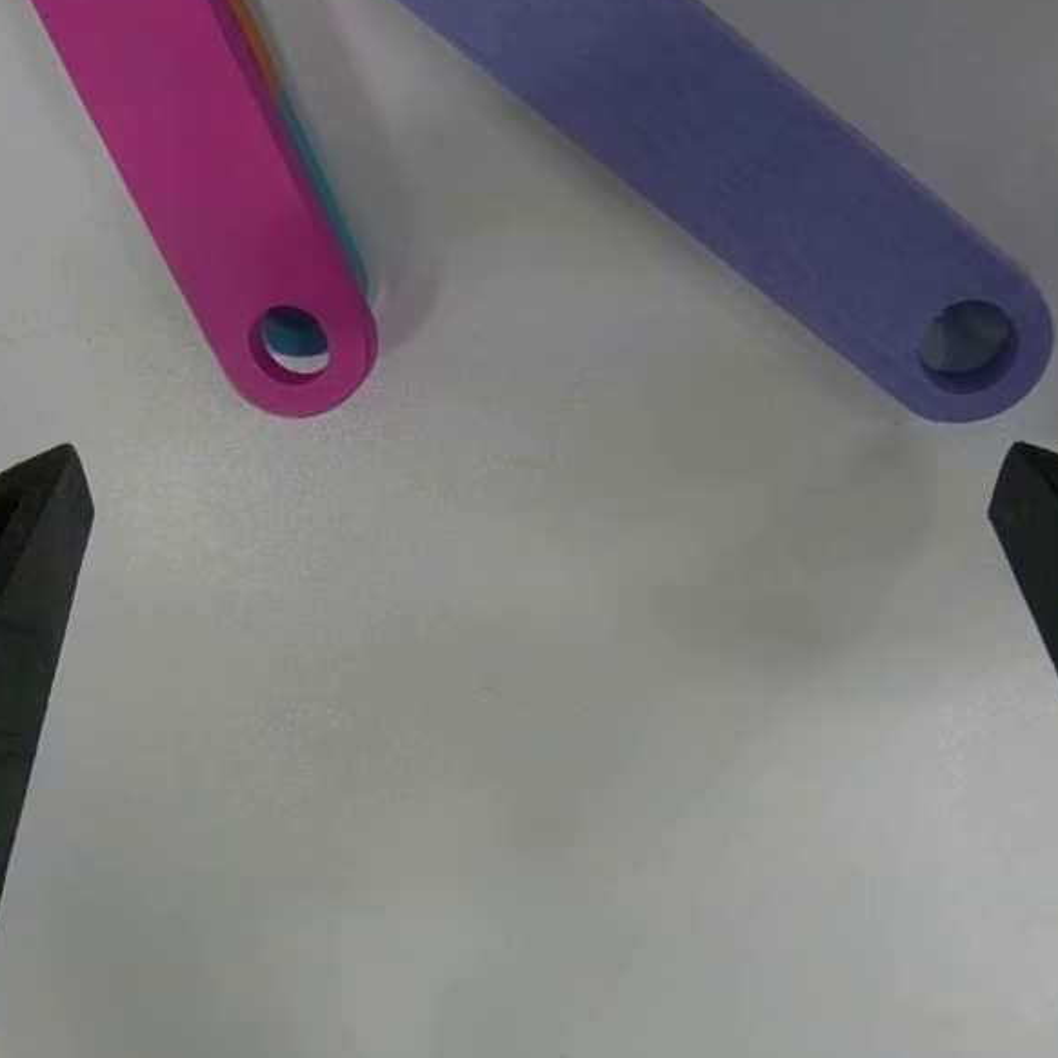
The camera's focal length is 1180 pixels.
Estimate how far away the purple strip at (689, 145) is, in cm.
11.5
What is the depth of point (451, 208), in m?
0.137
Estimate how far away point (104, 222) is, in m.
0.149
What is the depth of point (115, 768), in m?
0.192
